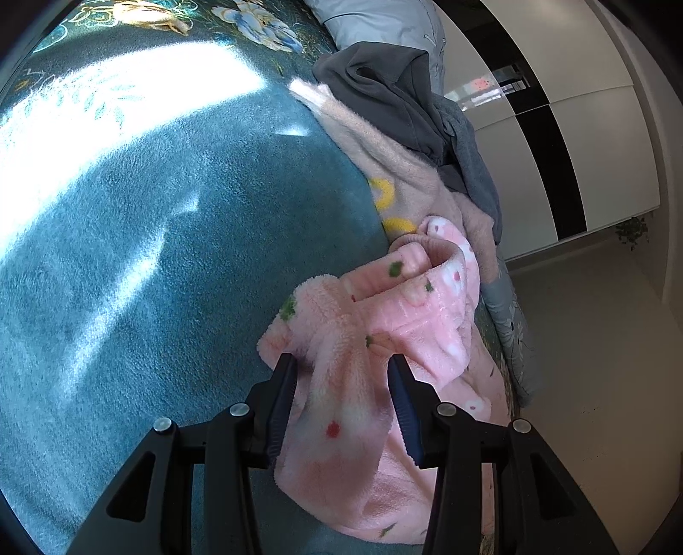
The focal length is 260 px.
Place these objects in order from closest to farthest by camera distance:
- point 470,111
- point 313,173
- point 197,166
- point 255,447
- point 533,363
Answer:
point 255,447
point 197,166
point 313,173
point 533,363
point 470,111

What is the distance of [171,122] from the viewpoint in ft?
0.38

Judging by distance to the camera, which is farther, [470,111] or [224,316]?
[470,111]

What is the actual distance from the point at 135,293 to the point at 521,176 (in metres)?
2.04

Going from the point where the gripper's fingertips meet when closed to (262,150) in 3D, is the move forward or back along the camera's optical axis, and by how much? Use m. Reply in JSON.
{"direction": "forward", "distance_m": 0.049}

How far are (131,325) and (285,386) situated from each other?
73 mm

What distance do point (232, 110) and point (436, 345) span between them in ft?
0.77

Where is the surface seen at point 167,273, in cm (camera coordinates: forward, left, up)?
(10.5, 8.3, 1.0)

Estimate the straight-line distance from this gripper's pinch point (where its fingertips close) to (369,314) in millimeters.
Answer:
32

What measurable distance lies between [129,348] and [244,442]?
0.07 m

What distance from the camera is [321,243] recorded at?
206 millimetres

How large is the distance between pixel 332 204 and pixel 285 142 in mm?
75

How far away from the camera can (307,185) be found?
214 mm

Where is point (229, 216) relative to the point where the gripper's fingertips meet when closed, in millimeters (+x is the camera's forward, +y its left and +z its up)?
(12, 66, 81)

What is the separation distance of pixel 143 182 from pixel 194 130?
0.197 ft

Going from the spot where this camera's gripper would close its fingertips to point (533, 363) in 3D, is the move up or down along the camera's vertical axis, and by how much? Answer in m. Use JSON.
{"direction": "down", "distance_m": 0.305}

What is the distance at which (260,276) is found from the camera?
152 mm

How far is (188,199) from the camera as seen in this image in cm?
12.2

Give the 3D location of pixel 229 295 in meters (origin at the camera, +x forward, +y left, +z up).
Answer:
(0.131, 0.059, -0.001)

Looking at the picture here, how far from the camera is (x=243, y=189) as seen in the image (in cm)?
15.5

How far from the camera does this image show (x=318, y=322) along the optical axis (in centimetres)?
12.0

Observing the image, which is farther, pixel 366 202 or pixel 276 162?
pixel 366 202

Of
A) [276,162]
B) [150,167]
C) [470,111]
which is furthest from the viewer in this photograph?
[470,111]

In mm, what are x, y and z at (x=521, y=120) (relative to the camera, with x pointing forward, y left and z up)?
(1116, -1179, 1133)

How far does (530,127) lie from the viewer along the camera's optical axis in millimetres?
1112

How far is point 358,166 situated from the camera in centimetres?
29.7

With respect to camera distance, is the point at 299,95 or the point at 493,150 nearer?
the point at 299,95
